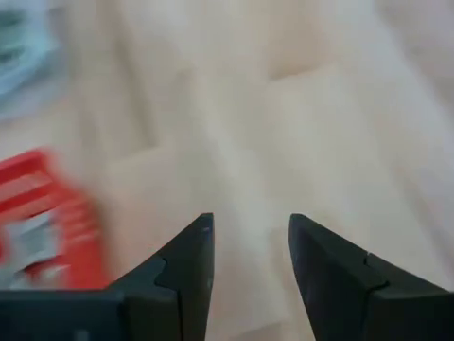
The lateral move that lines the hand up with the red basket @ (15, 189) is 13.1 centimeters left.
